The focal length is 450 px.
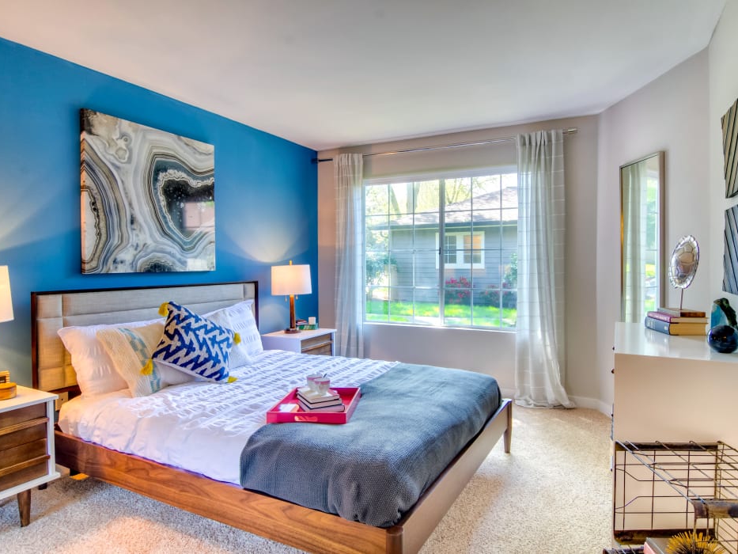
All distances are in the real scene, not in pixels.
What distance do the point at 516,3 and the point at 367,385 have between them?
7.38 ft

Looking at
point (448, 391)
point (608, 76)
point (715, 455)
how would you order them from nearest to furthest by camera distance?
1. point (715, 455)
2. point (448, 391)
3. point (608, 76)

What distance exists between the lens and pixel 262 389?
8.90 feet

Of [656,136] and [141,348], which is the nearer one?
[141,348]

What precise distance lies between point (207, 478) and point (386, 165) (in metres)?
3.71

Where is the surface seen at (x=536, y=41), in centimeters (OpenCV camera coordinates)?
(100, -140, 264)

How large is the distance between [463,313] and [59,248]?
3466 mm

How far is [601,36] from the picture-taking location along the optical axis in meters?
2.58

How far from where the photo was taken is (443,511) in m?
2.01

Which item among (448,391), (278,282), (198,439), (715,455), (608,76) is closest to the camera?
(715,455)

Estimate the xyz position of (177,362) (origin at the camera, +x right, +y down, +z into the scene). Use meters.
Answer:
(-1.18, 0.53, 2.78)

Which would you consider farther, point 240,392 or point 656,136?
point 656,136

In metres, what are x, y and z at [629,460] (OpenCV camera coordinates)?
(1.03, 0.73, 1.75)

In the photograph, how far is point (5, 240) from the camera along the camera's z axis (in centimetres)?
261

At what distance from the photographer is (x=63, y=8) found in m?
2.27

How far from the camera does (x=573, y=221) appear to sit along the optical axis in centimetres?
411

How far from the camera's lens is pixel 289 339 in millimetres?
4073

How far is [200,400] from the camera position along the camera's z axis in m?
2.52

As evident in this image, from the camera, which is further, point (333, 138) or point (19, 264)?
point (333, 138)

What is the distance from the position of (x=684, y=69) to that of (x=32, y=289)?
4.40m

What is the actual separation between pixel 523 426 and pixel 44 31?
4144 millimetres

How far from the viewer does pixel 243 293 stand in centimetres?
411

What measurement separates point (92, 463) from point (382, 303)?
3145 millimetres
